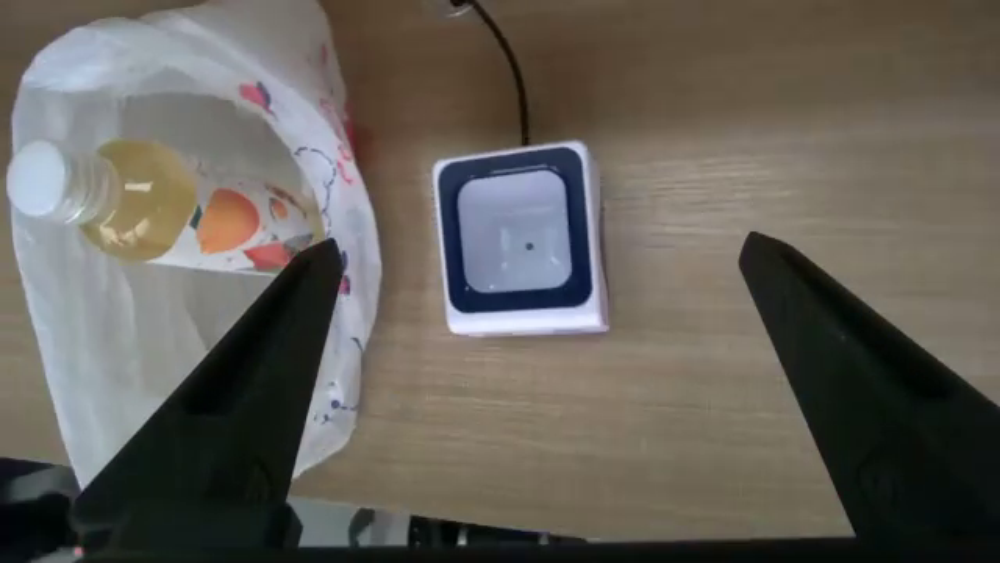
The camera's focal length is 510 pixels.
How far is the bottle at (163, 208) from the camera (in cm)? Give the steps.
True size ≈ 6.3 cm
Opposite edges: (158, 262), (170, 148)
Apparent size = √((170 − 158)² + (262 − 148)²) = 115 px
Distance = focal length × true size ÷ apparent size = 510 × 6.3 ÷ 115 = 27.9 cm
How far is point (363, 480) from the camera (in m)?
0.373
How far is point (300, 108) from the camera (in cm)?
31.7
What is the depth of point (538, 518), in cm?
34.0
